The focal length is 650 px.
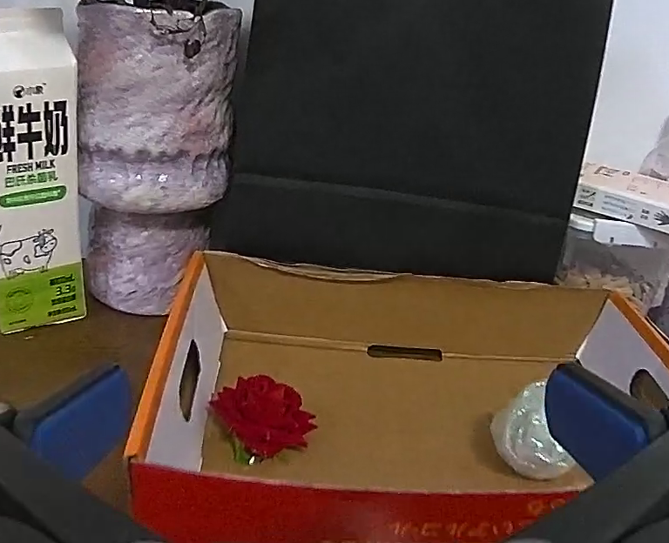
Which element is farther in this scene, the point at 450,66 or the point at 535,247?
the point at 535,247

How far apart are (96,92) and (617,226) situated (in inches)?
15.91

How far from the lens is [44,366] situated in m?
0.43

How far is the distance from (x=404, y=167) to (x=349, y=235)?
64 millimetres

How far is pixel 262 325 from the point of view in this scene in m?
0.49

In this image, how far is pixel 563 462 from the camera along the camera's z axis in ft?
1.17

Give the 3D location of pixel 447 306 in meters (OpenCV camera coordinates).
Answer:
(0.085, 0.027, 0.489)

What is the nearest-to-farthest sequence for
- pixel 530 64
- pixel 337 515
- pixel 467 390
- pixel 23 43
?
1. pixel 337 515
2. pixel 23 43
3. pixel 530 64
4. pixel 467 390

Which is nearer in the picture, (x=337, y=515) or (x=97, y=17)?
(x=337, y=515)

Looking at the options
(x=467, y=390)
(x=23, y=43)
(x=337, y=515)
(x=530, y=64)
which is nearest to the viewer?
(x=337, y=515)

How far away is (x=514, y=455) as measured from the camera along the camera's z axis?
364mm

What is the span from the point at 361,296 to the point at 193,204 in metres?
0.14

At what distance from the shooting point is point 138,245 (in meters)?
0.48

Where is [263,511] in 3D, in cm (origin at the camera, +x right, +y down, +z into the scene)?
(-3.1, 10.6, 27.2)

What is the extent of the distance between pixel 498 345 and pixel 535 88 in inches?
8.04

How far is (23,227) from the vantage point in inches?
16.78

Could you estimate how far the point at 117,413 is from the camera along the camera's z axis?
5.07 inches

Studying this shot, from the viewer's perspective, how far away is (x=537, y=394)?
37.3 cm

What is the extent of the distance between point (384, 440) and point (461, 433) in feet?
0.18

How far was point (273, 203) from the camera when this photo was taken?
469 millimetres

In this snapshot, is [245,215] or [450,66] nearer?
[450,66]

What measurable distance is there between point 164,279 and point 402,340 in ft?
0.63

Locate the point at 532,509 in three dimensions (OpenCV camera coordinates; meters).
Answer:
(0.092, 0.113, 0.281)
